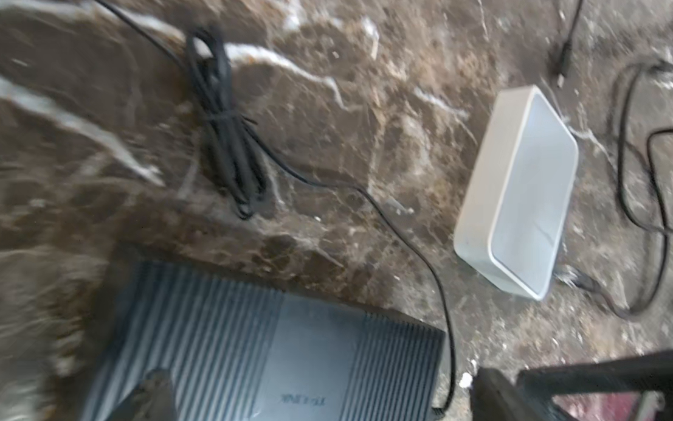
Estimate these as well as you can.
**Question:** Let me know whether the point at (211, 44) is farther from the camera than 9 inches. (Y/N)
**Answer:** N

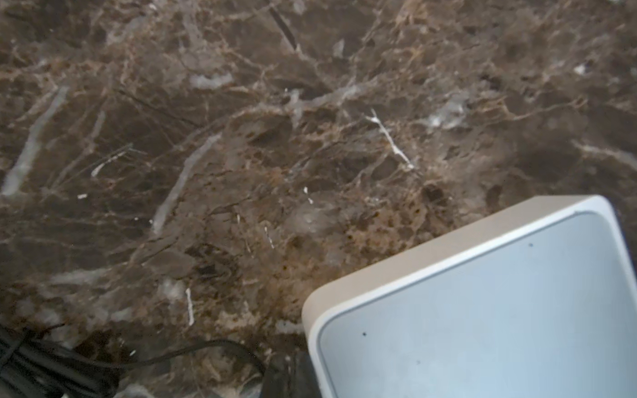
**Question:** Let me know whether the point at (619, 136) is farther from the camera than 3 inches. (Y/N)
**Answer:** Y

